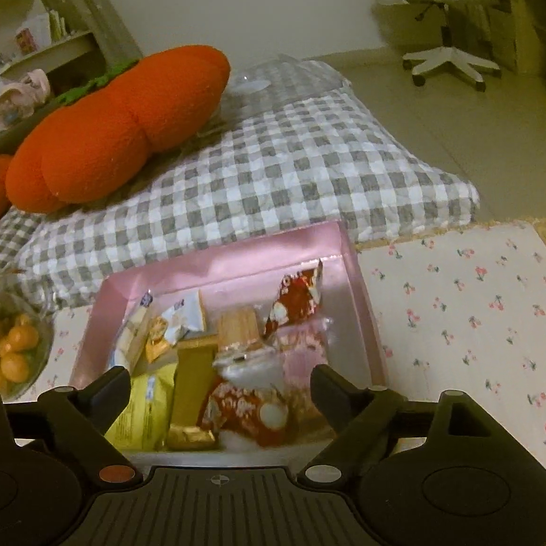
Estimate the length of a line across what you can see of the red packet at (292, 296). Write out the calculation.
Real size ~ 3.9 cm
Edge pixels: (283, 277), (303, 320)
Apparent size = sqrt((303 - 283)**2 + (320 - 277)**2) = 47 px
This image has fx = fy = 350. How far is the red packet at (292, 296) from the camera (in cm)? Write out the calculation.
Distance = focal length * real size / apparent size = 350 * 3.9 / 47 = 29.0 cm
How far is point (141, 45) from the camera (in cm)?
174.0
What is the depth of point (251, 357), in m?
0.269
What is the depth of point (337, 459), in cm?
6.1
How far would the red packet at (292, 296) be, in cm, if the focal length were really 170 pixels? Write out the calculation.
Distance = focal length * real size / apparent size = 170 * 3.9 / 47 = 14.1 cm
